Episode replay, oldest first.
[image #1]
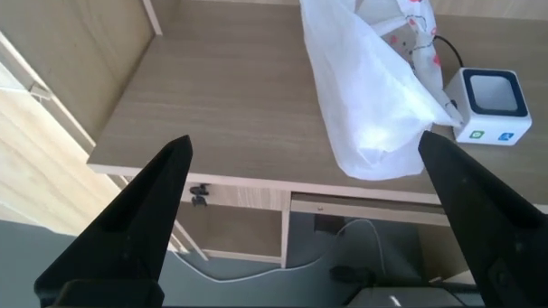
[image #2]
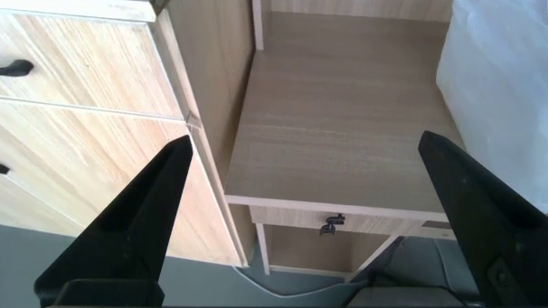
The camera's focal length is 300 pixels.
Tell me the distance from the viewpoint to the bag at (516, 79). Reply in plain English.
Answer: 352 mm, roughly.
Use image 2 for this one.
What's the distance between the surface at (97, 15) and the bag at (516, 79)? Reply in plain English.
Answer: Roughly 452 mm.
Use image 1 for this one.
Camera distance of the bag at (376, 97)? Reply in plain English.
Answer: The bag at (376, 97) sits about 334 mm away.
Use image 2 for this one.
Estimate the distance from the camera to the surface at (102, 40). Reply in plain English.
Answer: It's 278 mm away.
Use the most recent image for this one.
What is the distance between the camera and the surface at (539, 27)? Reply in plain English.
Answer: Roughly 329 mm from the viewpoint.
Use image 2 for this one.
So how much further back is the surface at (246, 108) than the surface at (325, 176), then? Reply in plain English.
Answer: 75 mm behind.
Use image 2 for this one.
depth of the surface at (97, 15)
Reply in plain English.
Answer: The depth is 255 mm.
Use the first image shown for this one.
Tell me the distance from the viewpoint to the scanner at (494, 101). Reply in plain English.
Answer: Somewhere near 461 mm.
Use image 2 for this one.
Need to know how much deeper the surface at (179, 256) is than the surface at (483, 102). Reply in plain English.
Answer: by 579 mm
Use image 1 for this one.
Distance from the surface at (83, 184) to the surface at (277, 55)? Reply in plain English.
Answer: Straight line: 495 mm.
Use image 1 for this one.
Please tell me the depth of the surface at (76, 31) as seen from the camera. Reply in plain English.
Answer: About 451 mm.
